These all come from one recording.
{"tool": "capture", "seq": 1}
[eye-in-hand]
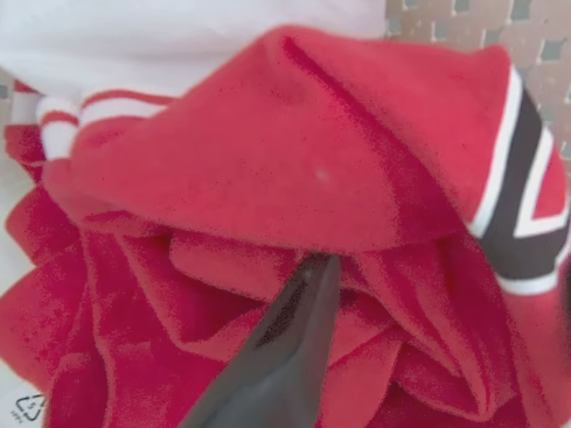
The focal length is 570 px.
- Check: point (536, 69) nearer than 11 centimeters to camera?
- nope
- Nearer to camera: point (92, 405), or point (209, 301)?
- point (209, 301)
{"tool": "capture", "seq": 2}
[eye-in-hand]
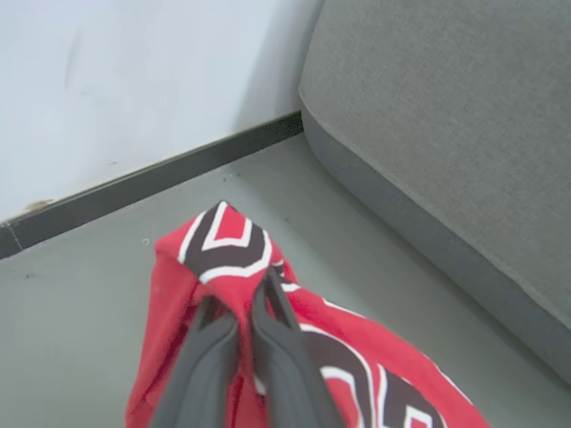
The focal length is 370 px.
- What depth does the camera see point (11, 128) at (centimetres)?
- 29.2 centimeters
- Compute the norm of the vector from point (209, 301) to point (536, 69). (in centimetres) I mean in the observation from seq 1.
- 9.8 centimeters
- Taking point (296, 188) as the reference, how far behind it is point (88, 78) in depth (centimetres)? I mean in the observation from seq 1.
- 4.8 centimeters
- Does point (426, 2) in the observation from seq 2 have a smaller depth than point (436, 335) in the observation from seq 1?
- nope
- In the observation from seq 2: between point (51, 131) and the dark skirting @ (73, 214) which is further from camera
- the dark skirting @ (73, 214)
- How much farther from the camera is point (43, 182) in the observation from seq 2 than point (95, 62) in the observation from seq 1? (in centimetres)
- 19.7 centimeters
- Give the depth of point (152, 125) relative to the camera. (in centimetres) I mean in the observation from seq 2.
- 39.4 centimeters
